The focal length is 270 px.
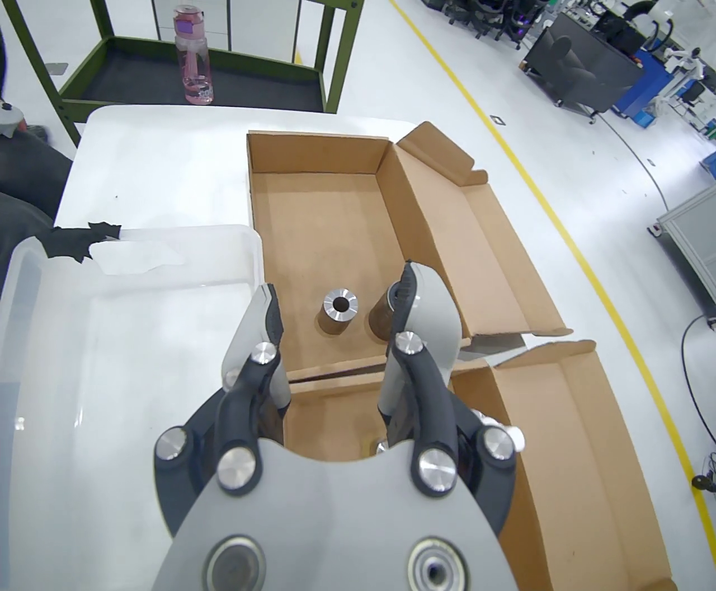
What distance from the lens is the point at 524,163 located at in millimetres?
1866

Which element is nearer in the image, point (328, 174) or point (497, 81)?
point (328, 174)

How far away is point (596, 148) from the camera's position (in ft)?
8.047

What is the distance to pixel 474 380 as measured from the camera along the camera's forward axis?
0.294 metres

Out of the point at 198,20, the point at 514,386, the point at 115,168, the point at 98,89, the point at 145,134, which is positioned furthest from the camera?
the point at 98,89

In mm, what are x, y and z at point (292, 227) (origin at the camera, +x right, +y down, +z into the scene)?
(-81, -81, 377)

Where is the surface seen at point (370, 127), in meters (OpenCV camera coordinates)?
(0.042, -0.311, 0.520)

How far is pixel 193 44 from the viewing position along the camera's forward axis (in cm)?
59.8

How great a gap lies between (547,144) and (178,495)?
2972 mm

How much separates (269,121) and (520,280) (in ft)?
1.712

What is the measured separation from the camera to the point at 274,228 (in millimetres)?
370

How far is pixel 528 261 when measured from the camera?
46.6cm

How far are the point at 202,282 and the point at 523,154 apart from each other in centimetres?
239.0

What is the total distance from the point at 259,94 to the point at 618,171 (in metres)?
3.350

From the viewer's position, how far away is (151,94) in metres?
0.695

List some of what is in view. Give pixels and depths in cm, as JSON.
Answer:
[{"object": "bushing", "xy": [338, 308], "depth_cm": 30.4}, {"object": "dark cylinder", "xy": [382, 320], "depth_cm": 30.0}, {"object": "pink bottle", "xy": [193, 57], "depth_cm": 62.8}, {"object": "green rack", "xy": [166, 90], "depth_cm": 71.4}]

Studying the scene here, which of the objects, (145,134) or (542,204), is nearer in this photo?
(145,134)

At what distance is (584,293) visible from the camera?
4.653 ft
